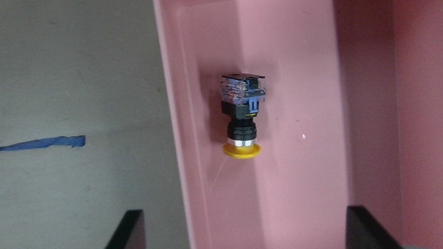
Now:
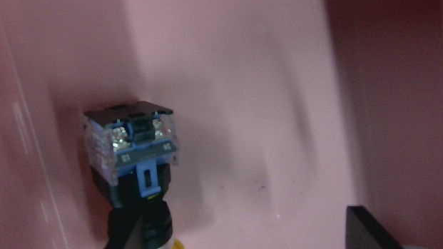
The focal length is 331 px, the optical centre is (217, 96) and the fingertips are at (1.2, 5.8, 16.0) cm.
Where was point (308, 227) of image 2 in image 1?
[318, 144]
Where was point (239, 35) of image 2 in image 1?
[292, 43]
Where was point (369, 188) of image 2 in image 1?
[351, 127]
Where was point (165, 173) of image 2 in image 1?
[258, 105]
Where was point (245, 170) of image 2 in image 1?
[289, 111]
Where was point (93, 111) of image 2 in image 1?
[224, 76]
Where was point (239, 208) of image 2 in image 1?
[285, 130]
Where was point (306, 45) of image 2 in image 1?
[325, 51]
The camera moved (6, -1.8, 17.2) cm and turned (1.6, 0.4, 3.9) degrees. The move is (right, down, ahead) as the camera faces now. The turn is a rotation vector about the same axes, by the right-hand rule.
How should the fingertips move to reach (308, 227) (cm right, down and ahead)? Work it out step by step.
Same point in image 1: (318, 144)
Lens distortion: small
Corrected for the turn = (318, 144) rotated by (-1.6, -0.4, -3.9) degrees = (319, 146)
Disparity in y = 146 - 227 = -81 px
Pixels from centre = 146 - 96 = 50 px
Depth = (focal length * move down - pixels from centre * move ahead) / disparity = (331 * (-1.8) - 50 * 17.2) / (-81) = (-595.8 - 860) / (-81) = -1455.8 / (-81) = 18.0 cm
Right of the camera = (x - centre x) * depth / focal length = (308 - 217) * 18.0 / 331 = 4.9 cm
Down from the camera = (y - centre y) * depth / focal length = (227 - 96) * 18.0 / 331 = 7.1 cm
From the fingertips = (right, down, depth) - fingertips = (4.9, 7.1, 18.0) - (1.2, 5.8, 16.0) = (3.7, 1.3, 2.0) cm
Would closing now pinch that exact spot? no
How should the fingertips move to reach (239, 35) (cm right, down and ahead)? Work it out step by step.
Same point in image 1: (292, 43)
Lens distortion: small
Corrected for the turn = (292, 43) rotated by (-1.6, -0.4, -3.9) degrees = (286, 48)
Disparity in x = 286 - 239 = 47 px
Pixels from centre = 286 - 217 = 69 px
Depth = (focal length * move right - pixels from centre * move ahead) / disparity = (331 * 6 - 69 * 17.2) / 47 = (1986 - 1186.8) / 47 = 799.2 / 47 = 17.0 cm
Right of the camera = (x - centre x) * depth / focal length = (239 - 217) * 17.0 / 331 = 1.1 cm
Down from the camera = (y - centre y) * depth / focal length = (35 - 96) * 17.0 / 331 = -3.1 cm
From the fingertips = (right, down, depth) - fingertips = (1.1, -3.1, 17.0) - (1.2, 5.8, 16.0) = (-0.1, -8.9, 1.0) cm
Would closing now pinch that exact spot? no
